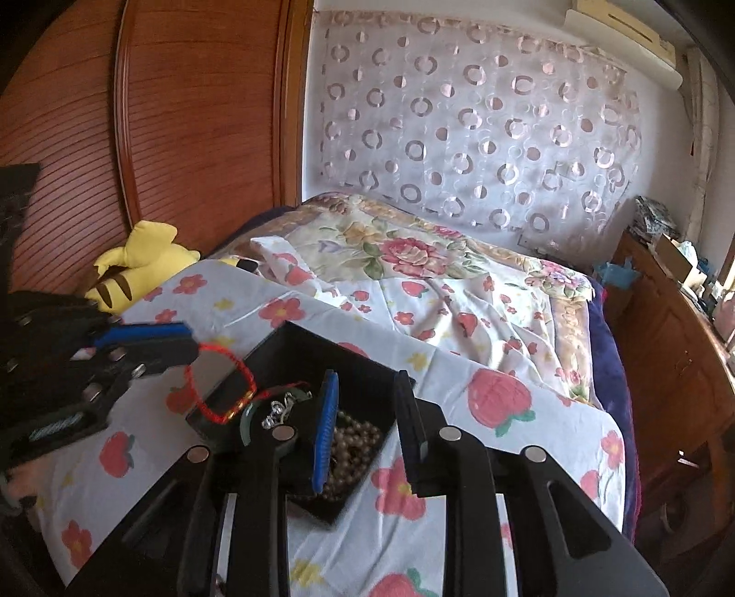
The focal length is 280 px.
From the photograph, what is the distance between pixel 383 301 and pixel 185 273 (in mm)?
542

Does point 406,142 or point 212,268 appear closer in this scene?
point 212,268

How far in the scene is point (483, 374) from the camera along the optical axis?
289 mm

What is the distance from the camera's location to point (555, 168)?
4.432 feet

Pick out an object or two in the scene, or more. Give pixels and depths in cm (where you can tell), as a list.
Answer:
- box (322, 340): 23.4 cm
- green bangle (246, 423)
- bead necklace (354, 441)
- red cord bracelet (216, 381)
- silver chain (280, 409)

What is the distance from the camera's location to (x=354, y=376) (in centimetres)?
23.2

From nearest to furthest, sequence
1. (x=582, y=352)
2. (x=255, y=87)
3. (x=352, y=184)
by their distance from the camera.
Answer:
(x=582, y=352)
(x=255, y=87)
(x=352, y=184)

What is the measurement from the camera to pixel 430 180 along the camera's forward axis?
178.5cm

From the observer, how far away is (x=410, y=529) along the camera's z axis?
16.7 cm

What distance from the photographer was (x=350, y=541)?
0.516 feet

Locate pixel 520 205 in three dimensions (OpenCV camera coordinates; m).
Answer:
(1.039, -0.701, 1.619)

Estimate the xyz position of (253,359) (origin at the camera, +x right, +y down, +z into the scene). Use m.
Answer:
(-0.094, 0.041, 0.221)

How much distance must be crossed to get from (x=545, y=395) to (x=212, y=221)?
1109 millimetres

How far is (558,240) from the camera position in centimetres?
158.0

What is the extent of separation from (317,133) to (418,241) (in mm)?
1448

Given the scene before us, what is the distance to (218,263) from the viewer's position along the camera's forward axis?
1.366 feet

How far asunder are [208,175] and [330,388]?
102.9 centimetres

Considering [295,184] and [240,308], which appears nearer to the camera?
[240,308]
